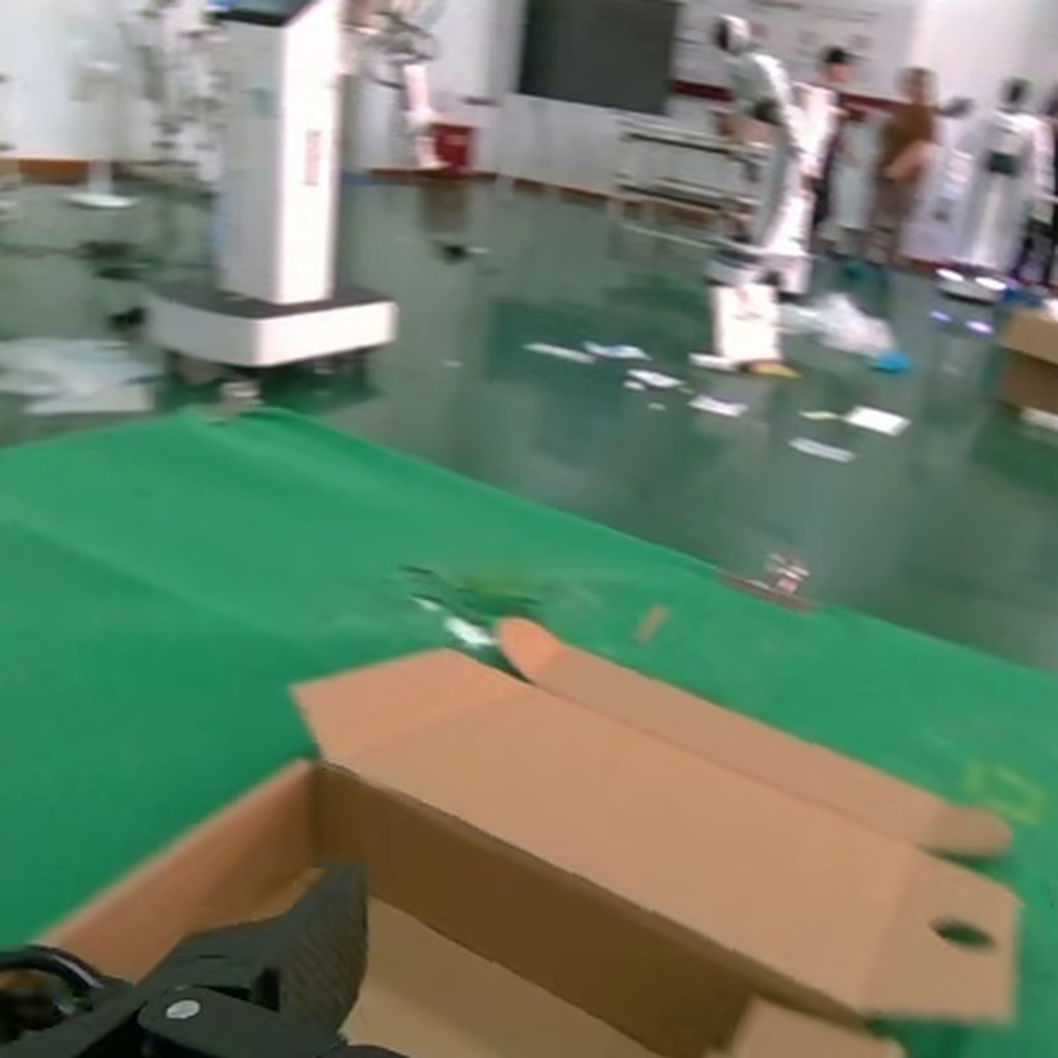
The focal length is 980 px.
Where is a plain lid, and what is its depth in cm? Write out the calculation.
Pixel: (844, 911)
Edge pixels: (317, 683), (1012, 986)
Size in the image = √((1012 − 317)² + (986 − 683)²) = 758 px
True size ≈ 32.0 cm
Depth = focal length × true size ÷ size in the image = 980 × 32.0 ÷ 758 = 41.4 cm
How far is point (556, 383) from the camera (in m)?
3.510
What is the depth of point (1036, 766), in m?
0.562
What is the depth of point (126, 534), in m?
0.649
